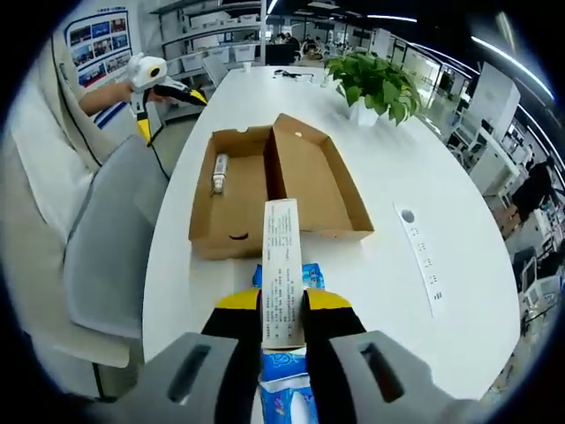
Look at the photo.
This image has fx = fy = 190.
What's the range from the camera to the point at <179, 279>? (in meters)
0.286 meters.

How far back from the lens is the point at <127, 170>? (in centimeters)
31.5 centimeters.

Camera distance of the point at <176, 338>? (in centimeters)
21.9 centimeters.

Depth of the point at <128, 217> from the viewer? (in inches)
12.3 inches.

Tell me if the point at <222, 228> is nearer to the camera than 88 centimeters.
Yes.

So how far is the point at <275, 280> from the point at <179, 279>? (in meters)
0.264 meters.

